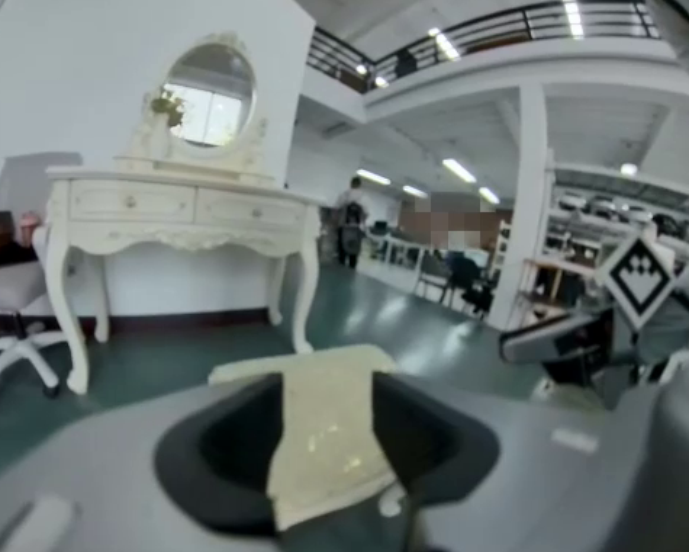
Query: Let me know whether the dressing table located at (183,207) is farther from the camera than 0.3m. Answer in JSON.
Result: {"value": true}
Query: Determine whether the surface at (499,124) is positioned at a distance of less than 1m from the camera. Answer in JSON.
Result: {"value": false}
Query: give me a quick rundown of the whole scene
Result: It's a large indoor workspace with a shiny green floor, white walls and a railed upper level. A cream dressing table with a mirror stands on the left, and a person, desks, chairs and shelving are further back. Two dark gripper fingers are in the foreground with a cream-coloured object visible between them.
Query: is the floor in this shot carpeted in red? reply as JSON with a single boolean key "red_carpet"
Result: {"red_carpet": false}
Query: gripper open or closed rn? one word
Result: Open
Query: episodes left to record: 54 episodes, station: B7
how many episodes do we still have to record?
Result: 54 episodes
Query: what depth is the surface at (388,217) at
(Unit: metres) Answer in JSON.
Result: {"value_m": 6.72}
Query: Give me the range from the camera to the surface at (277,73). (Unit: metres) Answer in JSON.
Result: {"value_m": 0.87}
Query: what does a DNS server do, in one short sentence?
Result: It translates domain names into IP addresses.
